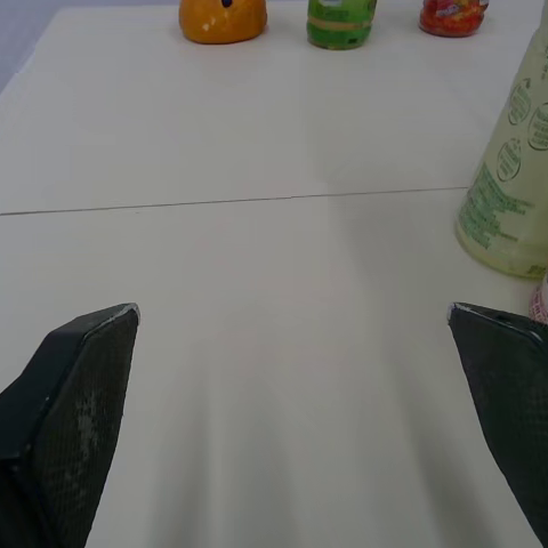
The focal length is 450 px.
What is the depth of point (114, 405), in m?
0.085
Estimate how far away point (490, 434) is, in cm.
8.4
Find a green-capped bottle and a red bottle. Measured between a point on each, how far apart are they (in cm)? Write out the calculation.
Green-capped bottle: pixel (339, 23), depth ~ 40.9 cm
Red bottle: pixel (443, 22), depth ~ 43.8 cm
Difference in the image plane ~ 11.0 cm
Depth difference = 43.8 - 40.9 = 2.9 cm
Distance = sqrt(difference in the image plane**2 + depth difference**2) = sqrt(11.0**2 + 2.9**2) = 11.4 cm
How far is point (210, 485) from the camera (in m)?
0.151
